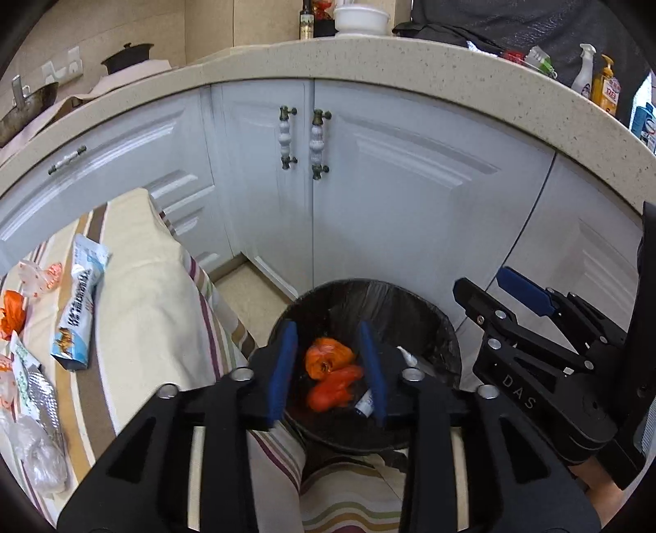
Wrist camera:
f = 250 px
<question>How far should the orange plastic bag seen at (326, 356) move left/right, up/down and forward/back, in the camera's frame, to reach where the bin liner seen at (333, 310) is? Give it in inches.</question>
<answer>0.4 inches to the right / 2.7 inches up / 1.7 inches forward</answer>
<question>Does the orange plastic bag seen at (326, 356) have a width below 4 inches? Yes or no?</question>
<answer>yes</answer>
